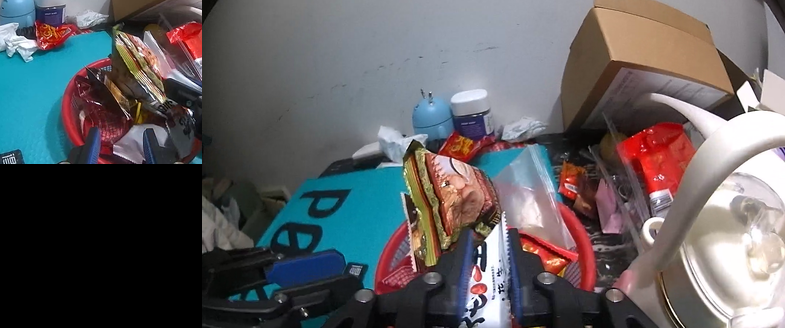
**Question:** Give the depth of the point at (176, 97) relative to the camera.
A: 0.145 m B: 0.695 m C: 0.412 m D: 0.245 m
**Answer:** A

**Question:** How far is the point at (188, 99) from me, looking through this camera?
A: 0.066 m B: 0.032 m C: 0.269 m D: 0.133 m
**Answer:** D

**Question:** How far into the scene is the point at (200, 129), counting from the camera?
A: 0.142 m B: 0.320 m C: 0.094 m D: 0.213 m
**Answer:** C

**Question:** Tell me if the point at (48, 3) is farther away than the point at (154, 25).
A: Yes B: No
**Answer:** B

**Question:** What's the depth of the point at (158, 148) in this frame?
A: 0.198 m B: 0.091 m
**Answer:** B

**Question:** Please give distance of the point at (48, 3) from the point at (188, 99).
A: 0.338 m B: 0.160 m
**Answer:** A

